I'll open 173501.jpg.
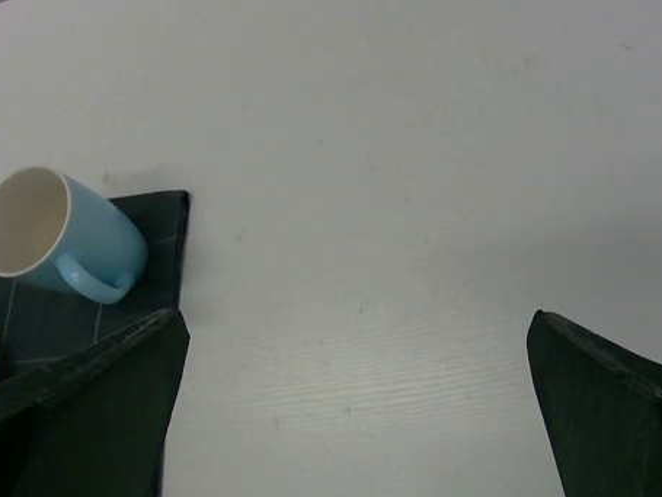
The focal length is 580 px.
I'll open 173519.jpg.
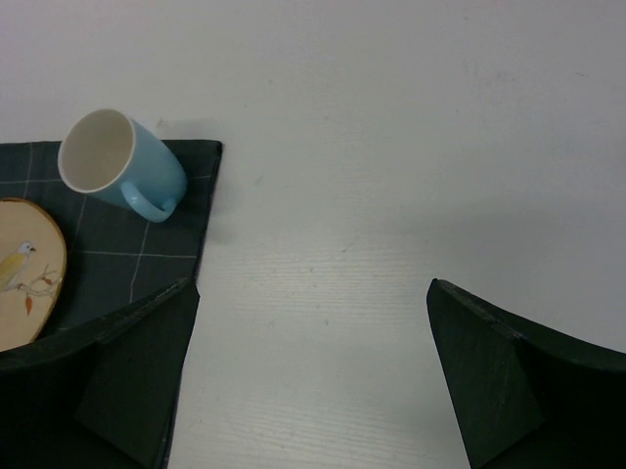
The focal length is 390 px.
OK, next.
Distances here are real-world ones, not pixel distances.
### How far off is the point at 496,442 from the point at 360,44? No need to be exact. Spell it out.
four hundred three millimetres

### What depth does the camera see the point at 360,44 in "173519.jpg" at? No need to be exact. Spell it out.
four hundred seven millimetres

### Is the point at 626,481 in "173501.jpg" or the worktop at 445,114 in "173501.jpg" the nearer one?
the point at 626,481 in "173501.jpg"

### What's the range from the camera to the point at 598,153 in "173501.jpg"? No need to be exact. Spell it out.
three hundred seventy-five millimetres

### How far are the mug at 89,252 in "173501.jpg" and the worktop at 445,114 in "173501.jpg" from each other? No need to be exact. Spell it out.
two hundred seventy-two millimetres

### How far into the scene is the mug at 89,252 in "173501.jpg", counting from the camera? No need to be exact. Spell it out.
three hundred ninety-eight millimetres

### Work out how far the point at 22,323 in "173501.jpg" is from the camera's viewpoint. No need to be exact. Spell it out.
four hundred ninety-six millimetres

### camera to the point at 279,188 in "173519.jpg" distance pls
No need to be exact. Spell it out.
three hundred ninety-three millimetres

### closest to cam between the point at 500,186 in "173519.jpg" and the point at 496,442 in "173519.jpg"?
the point at 496,442 in "173519.jpg"

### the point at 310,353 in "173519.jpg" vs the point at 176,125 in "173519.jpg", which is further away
the point at 176,125 in "173519.jpg"

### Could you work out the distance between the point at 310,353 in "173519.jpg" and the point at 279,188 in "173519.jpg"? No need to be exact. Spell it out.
one hundred sixty-four millimetres

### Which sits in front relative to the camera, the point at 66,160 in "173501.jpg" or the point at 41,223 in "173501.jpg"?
the point at 41,223 in "173501.jpg"

